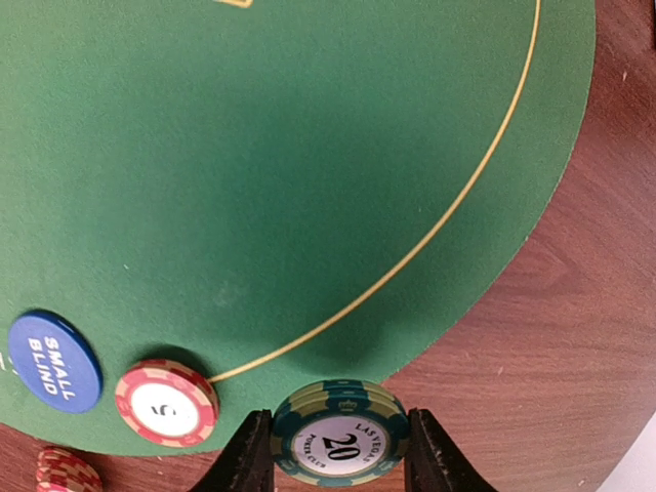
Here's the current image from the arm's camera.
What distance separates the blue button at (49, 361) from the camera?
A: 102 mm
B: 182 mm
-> A
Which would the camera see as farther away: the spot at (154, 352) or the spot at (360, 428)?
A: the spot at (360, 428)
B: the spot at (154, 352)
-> B
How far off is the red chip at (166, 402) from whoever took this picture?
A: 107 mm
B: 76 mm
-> A
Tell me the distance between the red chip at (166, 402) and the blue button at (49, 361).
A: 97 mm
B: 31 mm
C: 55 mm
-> C
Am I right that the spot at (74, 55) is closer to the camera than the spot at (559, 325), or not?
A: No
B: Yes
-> B
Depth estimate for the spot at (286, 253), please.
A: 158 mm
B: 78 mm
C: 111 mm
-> C
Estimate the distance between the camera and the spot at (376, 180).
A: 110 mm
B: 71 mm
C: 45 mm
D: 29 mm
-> A
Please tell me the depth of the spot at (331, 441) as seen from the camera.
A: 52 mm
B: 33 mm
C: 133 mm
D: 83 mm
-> D
